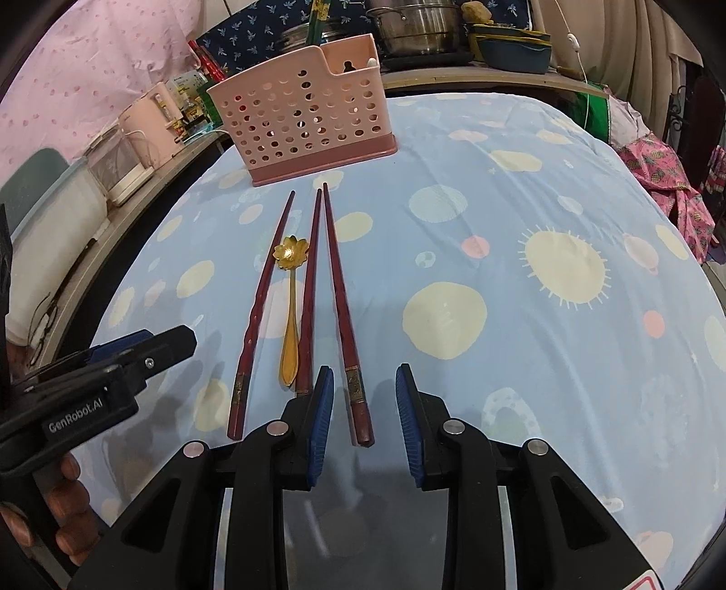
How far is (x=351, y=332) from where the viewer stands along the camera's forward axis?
0.156 metres

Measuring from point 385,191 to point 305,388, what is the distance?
0.177 metres

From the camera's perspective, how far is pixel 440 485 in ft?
0.211

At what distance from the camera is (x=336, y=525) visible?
0.097 meters

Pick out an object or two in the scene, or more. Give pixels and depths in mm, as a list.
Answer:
- gold flower-bowled spoon [290,253]: 200 mm
- blue spotted cloth [499,218]: 182 mm

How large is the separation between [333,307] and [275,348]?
44 mm

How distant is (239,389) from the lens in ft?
0.485

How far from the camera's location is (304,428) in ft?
0.264

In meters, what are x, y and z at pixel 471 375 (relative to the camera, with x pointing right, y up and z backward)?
(0.051, -0.034, -0.127)

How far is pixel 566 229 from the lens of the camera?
0.162 metres

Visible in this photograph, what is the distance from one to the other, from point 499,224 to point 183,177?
68.3 centimetres

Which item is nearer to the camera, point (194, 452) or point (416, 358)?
point (194, 452)

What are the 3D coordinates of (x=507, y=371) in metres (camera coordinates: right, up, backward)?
(0.069, -0.032, -0.123)

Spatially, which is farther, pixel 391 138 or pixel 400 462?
pixel 391 138

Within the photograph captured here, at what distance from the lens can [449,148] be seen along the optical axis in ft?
0.855

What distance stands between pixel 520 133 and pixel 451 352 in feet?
1.024

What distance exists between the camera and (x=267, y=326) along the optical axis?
175mm

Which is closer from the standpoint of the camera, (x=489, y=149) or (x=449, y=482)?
(x=449, y=482)
